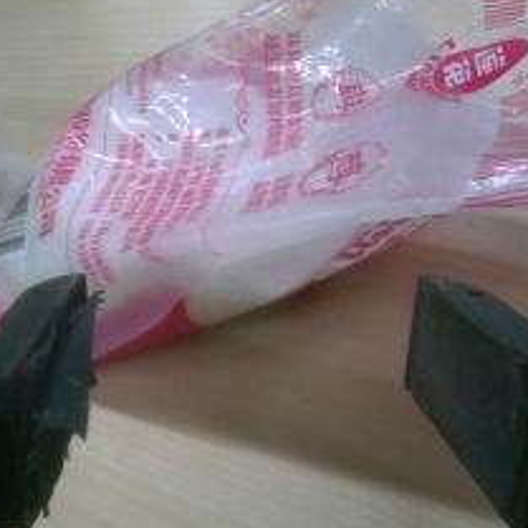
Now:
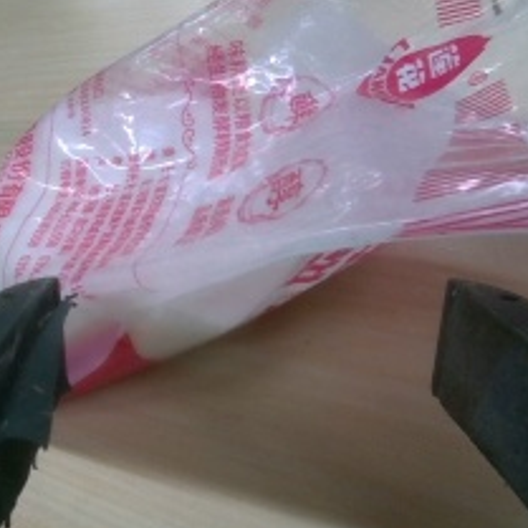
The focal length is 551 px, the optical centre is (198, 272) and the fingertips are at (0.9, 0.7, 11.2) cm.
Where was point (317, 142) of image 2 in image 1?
[368, 129]
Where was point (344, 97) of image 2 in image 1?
[393, 89]
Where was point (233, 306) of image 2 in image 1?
[287, 275]
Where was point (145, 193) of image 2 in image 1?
[200, 168]
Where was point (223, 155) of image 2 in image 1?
[276, 137]
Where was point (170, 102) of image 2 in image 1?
[226, 86]
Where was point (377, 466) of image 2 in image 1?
[403, 430]
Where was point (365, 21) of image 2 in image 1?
[415, 20]
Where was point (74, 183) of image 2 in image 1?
[131, 156]
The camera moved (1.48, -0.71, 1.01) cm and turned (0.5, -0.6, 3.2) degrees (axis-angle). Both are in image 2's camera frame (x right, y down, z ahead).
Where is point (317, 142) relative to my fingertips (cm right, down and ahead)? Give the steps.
Match in image 1: (368, 129)
Lens distortion: small
Corrected for the turn = (368, 129) rotated by (-0.5, 0.6, -3.2) degrees = (366, 124)
Disparity in x = 366 - 317 = 49 px
Pixels from centre = 366 - 198 = 168 px
Depth = (focal length * move right - pixels from centre * move ahead) / disparity = (551 * 1.48 - 168 * 1.01) / 49 = (815.48 - 169.68) / 49 = 645.8 / 49 = 13.2 cm
Right of the camera = (x - centre x) * depth / focal length = (317 - 198) * 13.2 / 551 = 2.9 cm
Down from the camera = (y - centre y) * depth / focal length = (142 - 272) * 13.2 / 551 = -3.1 cm
Offset = (right, down, depth) - fingertips = (2.9, -3.1, 13.2) - (0.9, 0.7, 11.2) = (2.0, -3.8, 2.0) cm
Would the fingertips close on that exact spot? no
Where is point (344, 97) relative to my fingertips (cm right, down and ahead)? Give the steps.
Match in image 1: (393, 89)
Lens distortion: small
Corrected for the turn = (393, 89) rotated by (-0.5, 0.6, -3.2) degrees = (389, 83)
Disparity in x = 389 - 344 = 45 px
Pixels from centre = 389 - 198 = 191 px
Depth = (focal length * move right - pixels from centre * move ahead) / disparity = (551 * 1.48 - 191 * 1.01) / 45 = (815.48 - 192.91) / 45 = 622.57 / 45 = 13.8 cm
Right of the camera = (x - centre x) * depth / focal length = (344 - 198) * 13.8 / 551 = 3.7 cm
Down from the camera = (y - centre y) * depth / focal length = (97 - 272) * 13.8 / 551 = -4.4 cm
Offset = (right, down, depth) - fingertips = (3.7, -4.4, 13.8) - (0.9, 0.7, 11.2) = (2.8, -5.1, 2.6) cm
Would the fingertips close on that exact spot? no
